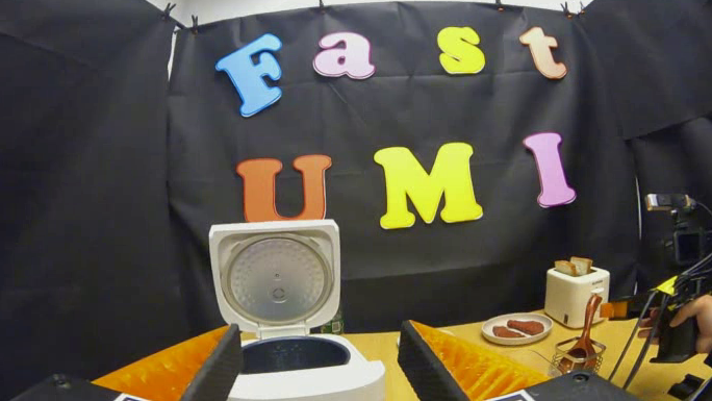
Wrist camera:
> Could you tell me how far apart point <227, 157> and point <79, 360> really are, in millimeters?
875 mm
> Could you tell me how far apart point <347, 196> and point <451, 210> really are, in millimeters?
338 mm
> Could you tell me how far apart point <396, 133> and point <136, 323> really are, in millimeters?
1061 mm
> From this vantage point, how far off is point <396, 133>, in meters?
1.060 m
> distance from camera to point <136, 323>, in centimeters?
75.8 cm
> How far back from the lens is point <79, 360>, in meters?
0.536 m
